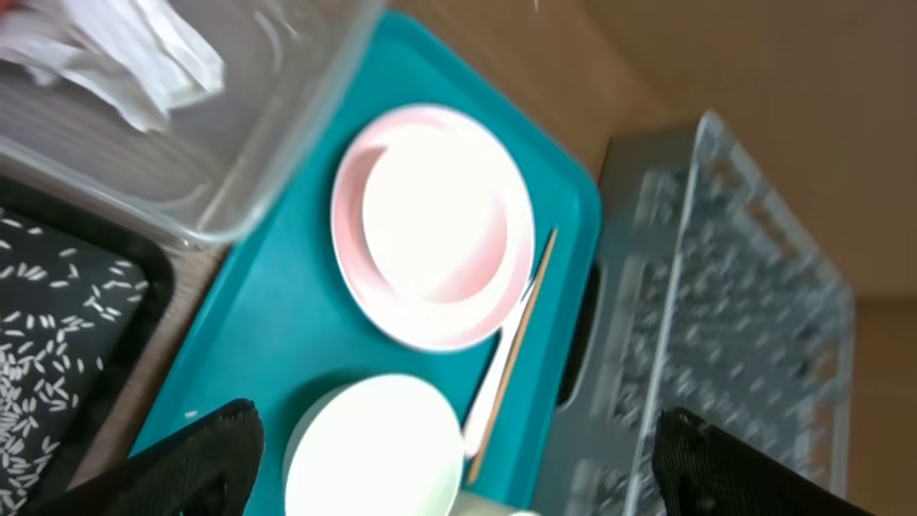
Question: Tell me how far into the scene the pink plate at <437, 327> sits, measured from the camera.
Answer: It's 36.0 cm away.

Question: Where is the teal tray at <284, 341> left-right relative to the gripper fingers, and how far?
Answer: From here, 11.2 cm to the left.

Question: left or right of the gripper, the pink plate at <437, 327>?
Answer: left

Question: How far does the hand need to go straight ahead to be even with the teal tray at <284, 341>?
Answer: 17.3 cm from the fingertips.

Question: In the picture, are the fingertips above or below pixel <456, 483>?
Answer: In the picture, the fingertips are above pixel <456, 483>.

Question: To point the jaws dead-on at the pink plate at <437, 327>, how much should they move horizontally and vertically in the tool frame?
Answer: Move the gripper 1.7 cm to the left and 13.3 cm down.

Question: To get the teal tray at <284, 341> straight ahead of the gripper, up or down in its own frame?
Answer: For pointing at the teal tray at <284, 341>, the required vertical shift in the gripper's own frame is down.

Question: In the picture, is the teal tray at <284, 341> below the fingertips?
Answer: No.

